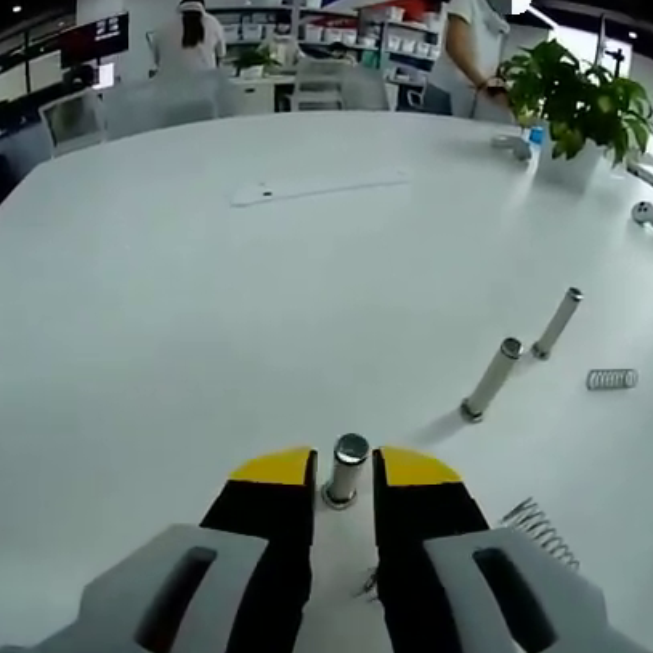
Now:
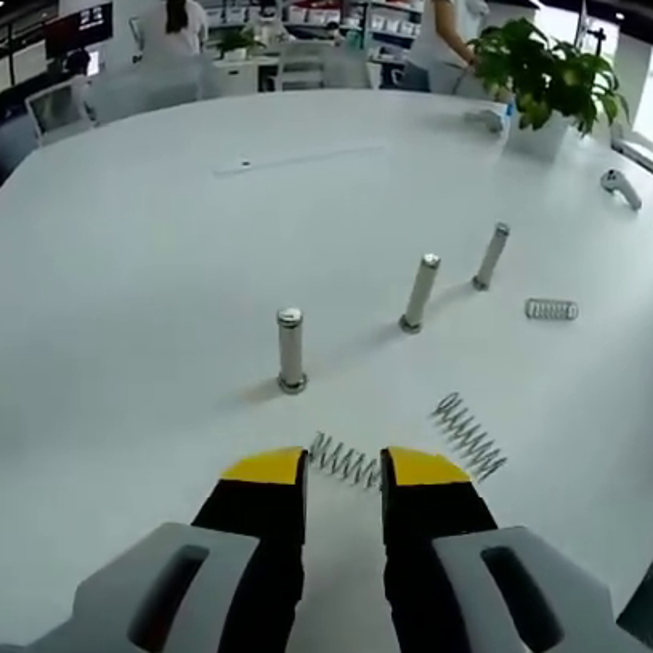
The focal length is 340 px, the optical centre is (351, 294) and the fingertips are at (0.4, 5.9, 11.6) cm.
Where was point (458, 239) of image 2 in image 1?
[490, 285]
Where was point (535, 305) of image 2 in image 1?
[595, 376]
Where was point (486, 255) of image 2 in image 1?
[552, 321]
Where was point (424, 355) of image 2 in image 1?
[484, 438]
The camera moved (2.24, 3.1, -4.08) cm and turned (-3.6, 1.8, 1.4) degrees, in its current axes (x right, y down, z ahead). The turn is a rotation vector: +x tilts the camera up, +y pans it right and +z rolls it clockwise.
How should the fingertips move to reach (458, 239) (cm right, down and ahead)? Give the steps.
Same point in image 1: (490, 285)
Lens distortion: too large to triangulate
Estimated depth ≈ 32.9 cm
Right of the camera ≈ 10.7 cm
Down from the camera ≈ -5.5 cm
From the fingertips = (right, down, depth) − fingertips = (10.7, -5.5, 32.9) − (0.4, 5.9, 11.6) = (10.3, -11.4, 21.3) cm
If I closed now, would that point be between the fingertips? no
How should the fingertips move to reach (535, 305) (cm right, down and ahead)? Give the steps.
Same point in image 1: (595, 376)
Lens distortion: too large to triangulate
Estimated depth ≈ 25.4 cm
Right of the camera ≈ 15.2 cm
Down from the camera ≈ 0.9 cm
From the fingertips = (right, down, depth) − fingertips = (15.2, 0.9, 25.4) − (0.4, 5.9, 11.6) = (14.8, -5.0, 13.8) cm
If I closed now, would that point be between the fingertips? no
